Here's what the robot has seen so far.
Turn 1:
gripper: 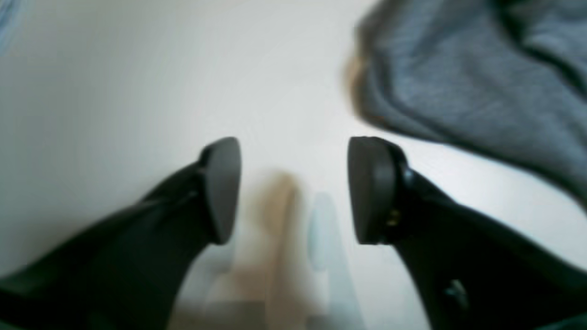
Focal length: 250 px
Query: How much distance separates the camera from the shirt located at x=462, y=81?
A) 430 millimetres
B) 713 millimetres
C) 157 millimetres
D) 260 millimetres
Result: C)
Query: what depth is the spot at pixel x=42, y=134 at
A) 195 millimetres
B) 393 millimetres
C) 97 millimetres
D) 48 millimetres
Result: A)
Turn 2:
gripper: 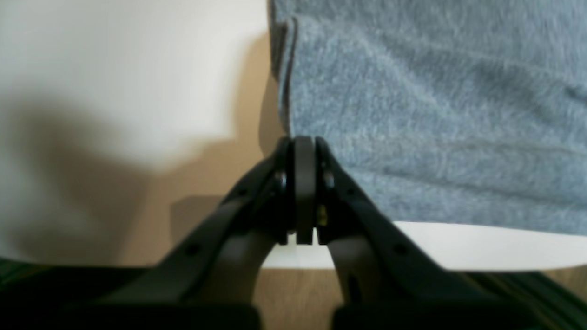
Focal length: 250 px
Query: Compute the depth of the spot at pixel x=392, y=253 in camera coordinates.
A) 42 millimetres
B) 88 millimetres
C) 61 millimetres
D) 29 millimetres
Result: C)
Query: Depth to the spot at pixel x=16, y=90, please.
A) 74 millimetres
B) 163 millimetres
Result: B)
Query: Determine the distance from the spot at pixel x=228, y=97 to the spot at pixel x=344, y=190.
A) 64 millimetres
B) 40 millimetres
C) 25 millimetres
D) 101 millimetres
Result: D)
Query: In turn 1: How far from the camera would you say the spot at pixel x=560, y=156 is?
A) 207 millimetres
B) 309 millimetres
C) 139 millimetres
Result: C)
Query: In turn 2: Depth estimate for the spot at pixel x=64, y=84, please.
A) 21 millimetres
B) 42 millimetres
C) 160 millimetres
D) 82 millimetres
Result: C)
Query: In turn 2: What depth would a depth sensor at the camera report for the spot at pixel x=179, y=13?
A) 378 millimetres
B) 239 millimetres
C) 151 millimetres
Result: C)
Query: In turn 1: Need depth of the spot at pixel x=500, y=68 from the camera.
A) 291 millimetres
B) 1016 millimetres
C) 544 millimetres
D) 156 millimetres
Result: D)
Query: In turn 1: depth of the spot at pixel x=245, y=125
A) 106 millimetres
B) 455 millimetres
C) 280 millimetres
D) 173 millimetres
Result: D)
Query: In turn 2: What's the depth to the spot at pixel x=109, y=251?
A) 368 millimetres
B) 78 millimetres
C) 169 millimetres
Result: C)
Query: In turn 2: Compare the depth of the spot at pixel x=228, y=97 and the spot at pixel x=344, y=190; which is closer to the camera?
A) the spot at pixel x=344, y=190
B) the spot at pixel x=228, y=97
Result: A)
